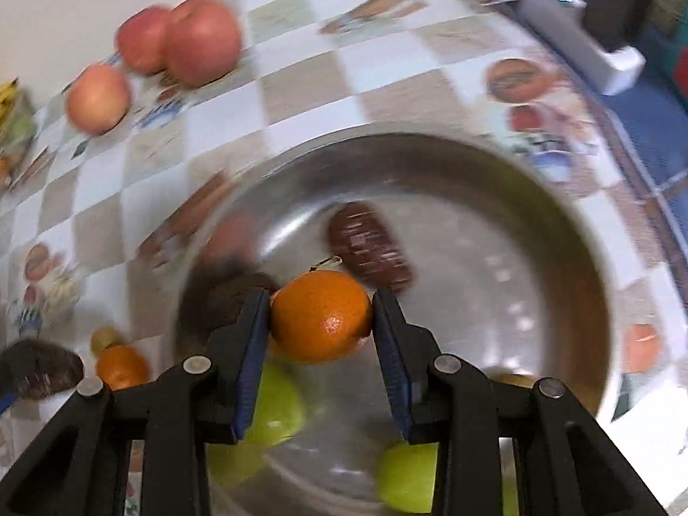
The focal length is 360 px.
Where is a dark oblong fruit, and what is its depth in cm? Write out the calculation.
Pixel: (367, 248)
Opposite edges: (334, 212), (406, 289)
Span in pixels = √((406 − 334)² + (289 − 212)²) = 105 px
Physical span ≈ 5.4 cm
Distance = focal length × physical span / span in pixels = 360 × 5.4 / 105 = 18.5 cm
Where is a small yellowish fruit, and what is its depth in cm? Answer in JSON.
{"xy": [103, 338], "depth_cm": 20.2}
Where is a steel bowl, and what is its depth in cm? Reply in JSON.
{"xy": [581, 224], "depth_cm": 14.1}
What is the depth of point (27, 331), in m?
0.24
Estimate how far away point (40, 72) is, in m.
0.37
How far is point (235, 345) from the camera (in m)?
0.09
